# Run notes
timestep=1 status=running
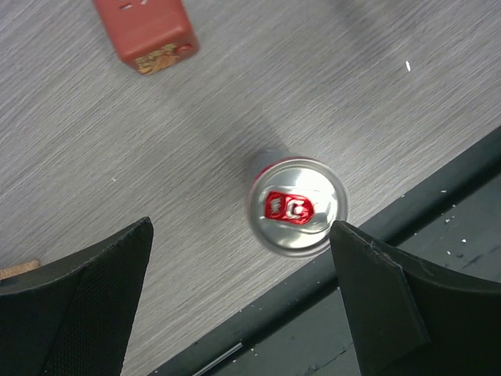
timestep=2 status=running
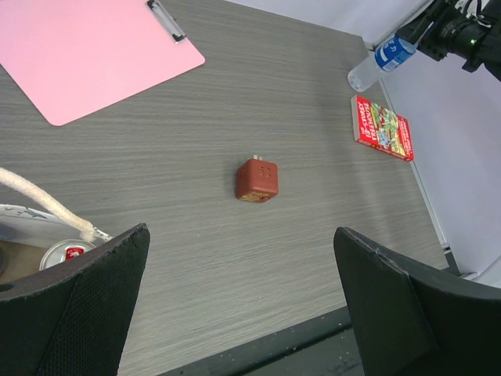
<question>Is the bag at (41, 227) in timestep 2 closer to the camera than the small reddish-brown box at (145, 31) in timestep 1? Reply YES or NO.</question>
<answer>NO</answer>
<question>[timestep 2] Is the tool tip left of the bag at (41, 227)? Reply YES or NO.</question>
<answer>NO</answer>
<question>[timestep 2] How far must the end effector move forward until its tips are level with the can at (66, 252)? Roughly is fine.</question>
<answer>58mm</answer>
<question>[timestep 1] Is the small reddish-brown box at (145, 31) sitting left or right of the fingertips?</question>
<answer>Left</answer>
